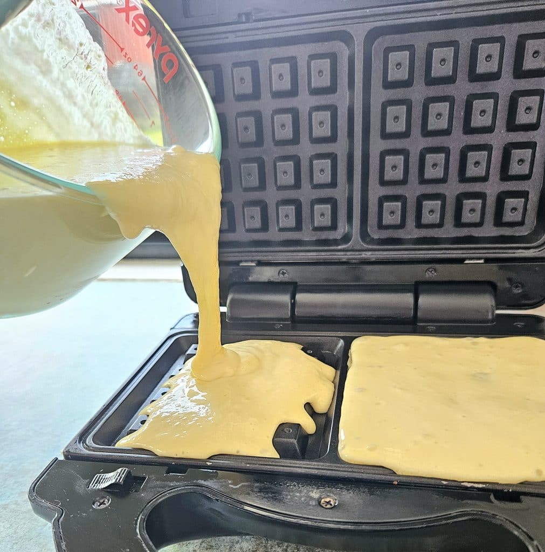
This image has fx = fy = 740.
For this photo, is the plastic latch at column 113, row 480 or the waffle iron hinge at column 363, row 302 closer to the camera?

the plastic latch

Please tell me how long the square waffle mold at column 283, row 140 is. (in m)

~0.114m

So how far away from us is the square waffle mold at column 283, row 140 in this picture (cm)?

~42.3cm

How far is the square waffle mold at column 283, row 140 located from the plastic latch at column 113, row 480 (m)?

~0.210m

